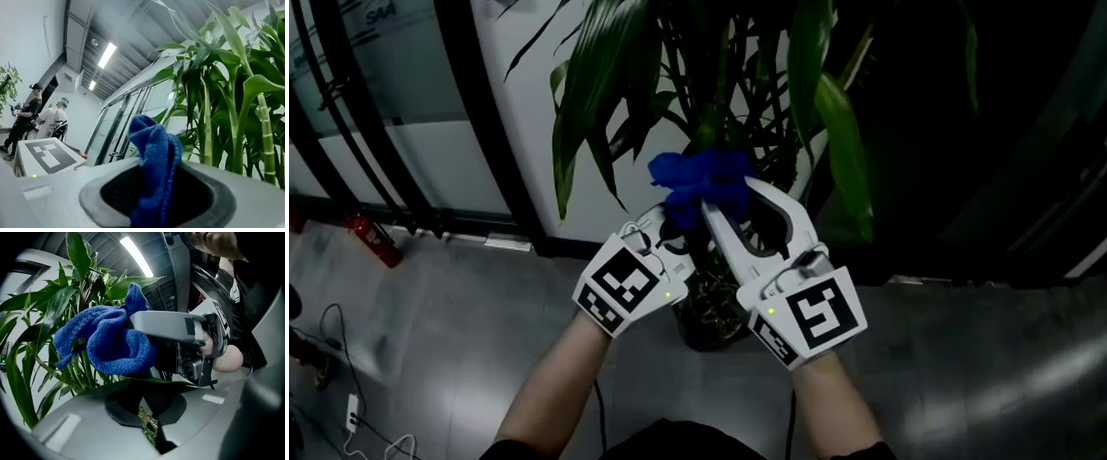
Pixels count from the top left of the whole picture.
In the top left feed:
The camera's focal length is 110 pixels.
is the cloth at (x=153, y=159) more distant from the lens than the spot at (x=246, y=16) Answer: No.
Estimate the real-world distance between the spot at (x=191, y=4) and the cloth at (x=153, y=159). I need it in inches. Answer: It comes to 86.3 inches.
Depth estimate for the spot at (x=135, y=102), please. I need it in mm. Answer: It's 2086 millimetres away.
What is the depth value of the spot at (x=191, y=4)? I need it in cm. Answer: Looks like 113.6 centimetres.
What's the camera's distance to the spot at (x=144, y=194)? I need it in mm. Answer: Close to 87 millimetres.
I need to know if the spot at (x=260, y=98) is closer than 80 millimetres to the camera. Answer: No.
